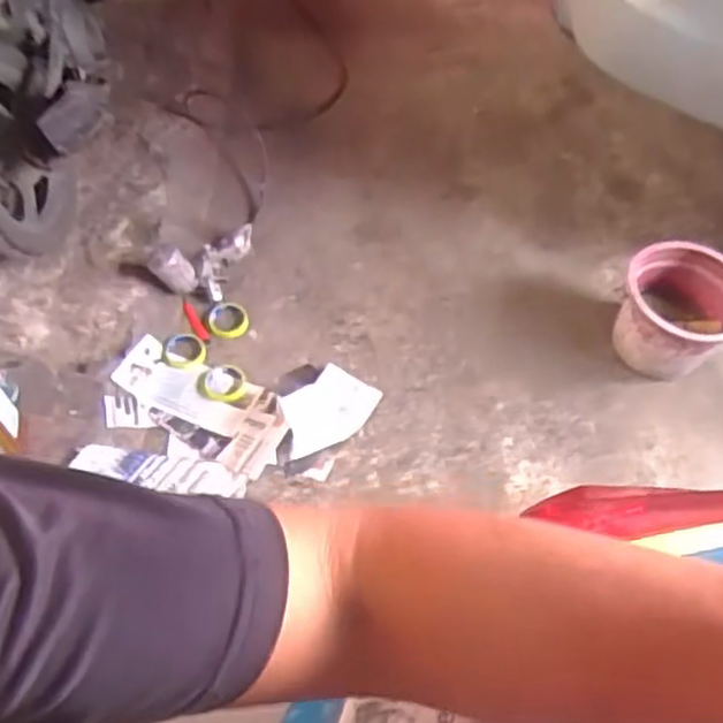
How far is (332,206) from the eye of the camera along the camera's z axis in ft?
6.315

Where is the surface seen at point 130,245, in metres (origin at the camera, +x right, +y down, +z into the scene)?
(-0.535, -0.268, 1.778)

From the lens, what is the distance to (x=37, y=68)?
1.717m

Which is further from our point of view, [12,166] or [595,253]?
[595,253]

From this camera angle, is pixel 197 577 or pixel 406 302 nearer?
pixel 197 577

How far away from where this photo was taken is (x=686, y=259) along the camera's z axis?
1682 mm

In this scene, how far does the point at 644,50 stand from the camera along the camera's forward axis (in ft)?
4.842

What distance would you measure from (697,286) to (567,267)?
0.303 meters

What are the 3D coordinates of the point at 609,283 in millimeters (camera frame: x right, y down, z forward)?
(586, -183, 1811)

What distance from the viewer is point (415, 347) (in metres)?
1.731

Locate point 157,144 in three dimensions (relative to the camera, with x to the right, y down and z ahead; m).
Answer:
(-0.522, -0.555, 1.961)

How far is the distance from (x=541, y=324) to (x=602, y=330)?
145mm

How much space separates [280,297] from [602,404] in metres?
0.752

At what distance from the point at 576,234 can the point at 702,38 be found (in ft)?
1.996

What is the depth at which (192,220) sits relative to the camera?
6.177ft

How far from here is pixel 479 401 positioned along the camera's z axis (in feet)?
5.348

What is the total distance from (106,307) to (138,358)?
13.5 centimetres

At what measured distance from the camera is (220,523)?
0.290 metres

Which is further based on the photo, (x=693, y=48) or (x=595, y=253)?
(x=595, y=253)

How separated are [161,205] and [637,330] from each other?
44.10 inches

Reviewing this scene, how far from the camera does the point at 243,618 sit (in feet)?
0.901

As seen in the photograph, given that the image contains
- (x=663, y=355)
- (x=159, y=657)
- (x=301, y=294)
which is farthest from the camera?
(x=301, y=294)

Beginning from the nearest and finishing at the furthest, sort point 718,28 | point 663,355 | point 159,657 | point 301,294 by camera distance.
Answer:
point 159,657, point 718,28, point 663,355, point 301,294
